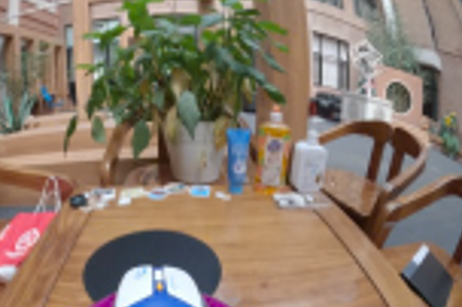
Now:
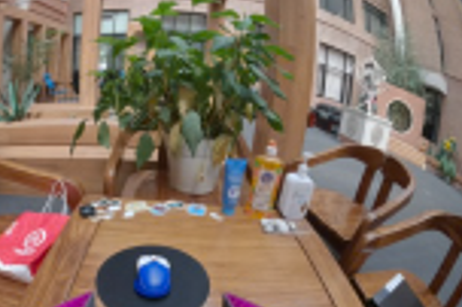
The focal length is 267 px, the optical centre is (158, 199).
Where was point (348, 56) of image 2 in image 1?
[341, 43]
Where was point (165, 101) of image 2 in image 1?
[158, 87]
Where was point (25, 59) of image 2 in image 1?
[20, 74]
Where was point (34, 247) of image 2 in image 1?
[27, 248]
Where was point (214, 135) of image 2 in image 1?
[213, 117]
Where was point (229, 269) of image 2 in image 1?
[243, 248]
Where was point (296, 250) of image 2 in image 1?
[317, 224]
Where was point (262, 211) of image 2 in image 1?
[274, 186]
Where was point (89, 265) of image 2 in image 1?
[77, 257]
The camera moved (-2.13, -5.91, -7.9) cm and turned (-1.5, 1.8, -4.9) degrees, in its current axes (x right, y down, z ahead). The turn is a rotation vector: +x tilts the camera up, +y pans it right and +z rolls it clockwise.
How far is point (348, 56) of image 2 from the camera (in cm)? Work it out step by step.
Same point in image 1: (341, 43)
Lens distortion: too large to triangulate
Depth by eye ~ 515.8 cm
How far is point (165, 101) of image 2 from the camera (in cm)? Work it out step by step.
Same point in image 1: (158, 87)
Lens distortion: too large to triangulate
Depth by eye ~ 103.9 cm
